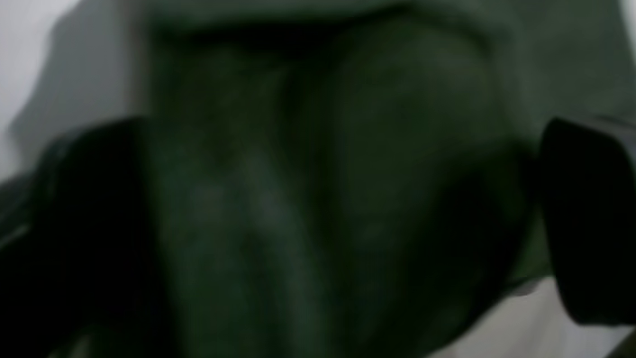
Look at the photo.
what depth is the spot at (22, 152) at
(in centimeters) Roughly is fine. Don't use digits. Eleven centimetres
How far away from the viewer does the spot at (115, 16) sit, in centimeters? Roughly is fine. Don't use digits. Thirteen centimetres
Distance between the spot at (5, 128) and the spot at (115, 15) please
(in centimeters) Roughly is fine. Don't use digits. Four centimetres
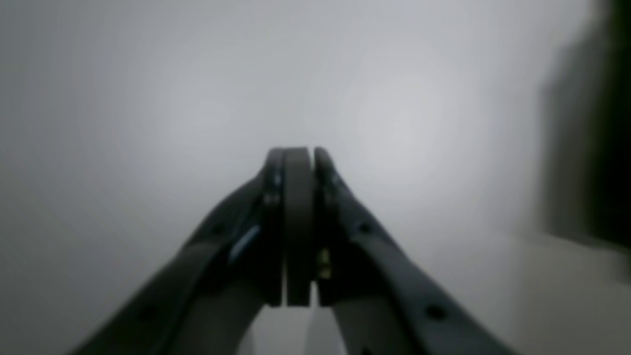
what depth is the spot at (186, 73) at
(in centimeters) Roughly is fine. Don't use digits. Nineteen centimetres
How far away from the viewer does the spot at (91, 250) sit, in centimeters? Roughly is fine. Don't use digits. Seventeen centimetres
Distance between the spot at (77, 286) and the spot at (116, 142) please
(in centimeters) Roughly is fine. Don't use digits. Seven centimetres
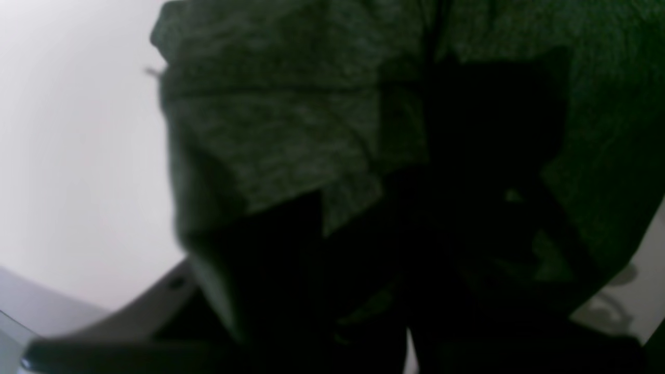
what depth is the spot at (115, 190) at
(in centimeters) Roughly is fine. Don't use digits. Eighteen centimetres
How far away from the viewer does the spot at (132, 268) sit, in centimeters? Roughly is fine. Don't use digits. Twenty-two centimetres
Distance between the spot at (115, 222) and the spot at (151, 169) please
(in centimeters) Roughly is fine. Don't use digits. Six centimetres
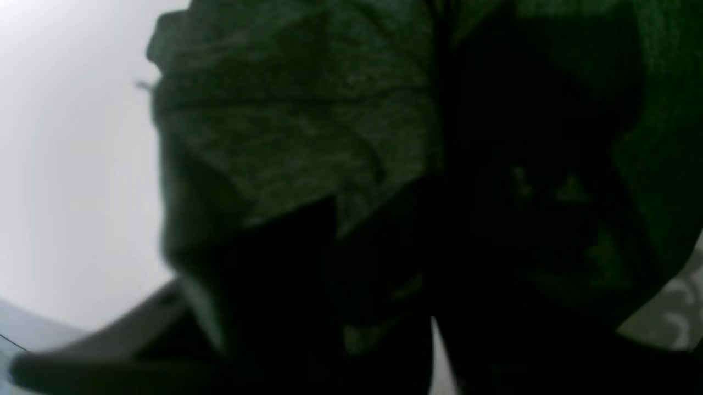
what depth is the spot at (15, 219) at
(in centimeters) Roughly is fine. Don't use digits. Twenty-two centimetres
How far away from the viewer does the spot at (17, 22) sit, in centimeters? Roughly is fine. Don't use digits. Thirteen centimetres
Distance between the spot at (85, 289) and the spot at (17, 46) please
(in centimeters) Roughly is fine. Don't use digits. Twenty centimetres
